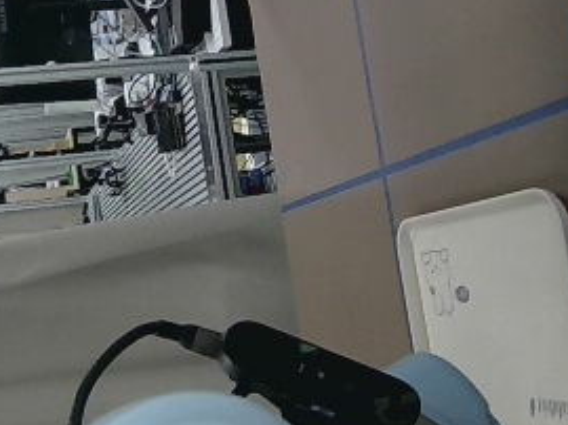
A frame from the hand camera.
what is the distance from camera to the spot at pixel <301, 234> minus the distance to the spot at pixel <394, 41>
14.6 inches.
how much further back is the spot at pixel <371, 55> compared to the spot at pixel <301, 356>
23.0 inches.
Now find how far the spot at pixel <392, 22> is from the spot at pixel <301, 234>.
17.5 inches.
Depth of the spot at pixel <472, 167> from the viewer?
34.5 inches.
Determine the distance from the spot at pixel <472, 167> to the spot at pixel <371, 55>.
9.3 inches.
